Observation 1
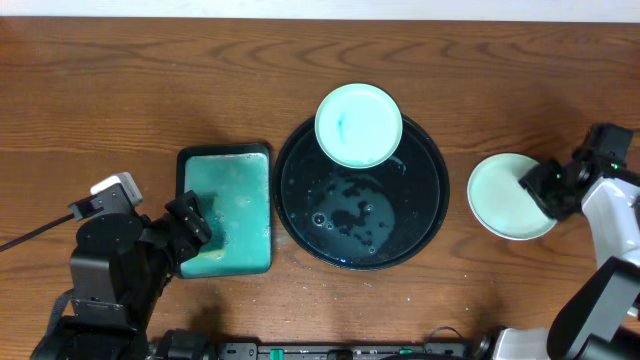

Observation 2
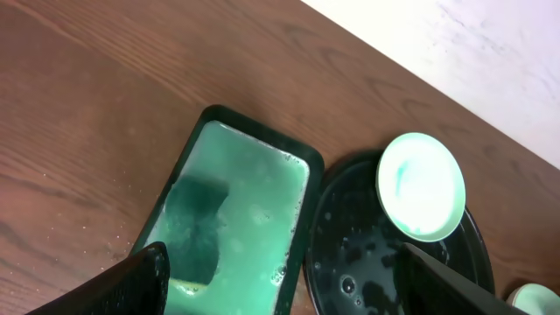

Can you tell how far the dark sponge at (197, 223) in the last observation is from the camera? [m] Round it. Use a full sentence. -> In camera coordinates, the dark sponge at (197, 223) in the last observation has a depth of 0.35 meters.
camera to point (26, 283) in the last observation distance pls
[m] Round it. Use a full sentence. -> Point (26, 283) in the last observation lies at roughly 0.28 meters from the camera.
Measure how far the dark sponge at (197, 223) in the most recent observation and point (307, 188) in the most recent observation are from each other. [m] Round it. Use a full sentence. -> The dark sponge at (197, 223) in the most recent observation and point (307, 188) in the most recent observation sit about 0.16 meters from each other.
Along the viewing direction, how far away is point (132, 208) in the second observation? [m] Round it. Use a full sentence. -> Looking through the camera, point (132, 208) in the second observation is about 0.34 meters away.
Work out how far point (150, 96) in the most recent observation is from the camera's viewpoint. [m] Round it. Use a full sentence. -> From the lens, point (150, 96) in the most recent observation is about 0.39 meters away.
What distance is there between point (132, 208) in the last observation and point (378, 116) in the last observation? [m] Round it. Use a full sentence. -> The direct distance between point (132, 208) in the last observation and point (378, 116) in the last observation works out to 0.45 meters.
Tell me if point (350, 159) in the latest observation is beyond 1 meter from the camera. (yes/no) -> No
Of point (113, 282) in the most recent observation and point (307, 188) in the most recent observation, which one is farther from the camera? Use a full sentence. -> As for point (307, 188) in the most recent observation and point (113, 282) in the most recent observation, the farther away is point (307, 188) in the most recent observation.
